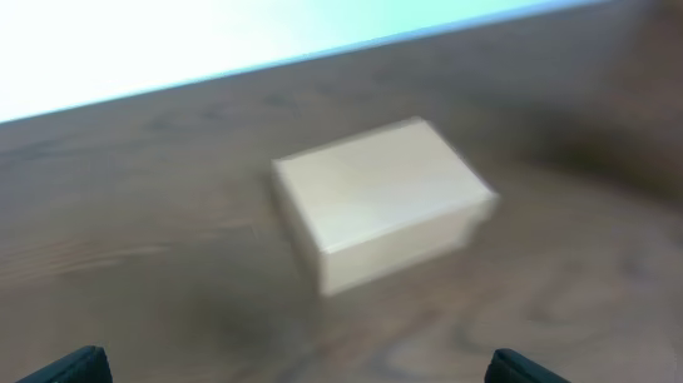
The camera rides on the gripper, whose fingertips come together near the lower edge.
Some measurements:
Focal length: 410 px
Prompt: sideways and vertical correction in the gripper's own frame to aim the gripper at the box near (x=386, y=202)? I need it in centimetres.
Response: right 9.6 / down 9.1

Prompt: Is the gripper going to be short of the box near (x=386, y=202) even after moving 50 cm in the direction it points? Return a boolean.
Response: false

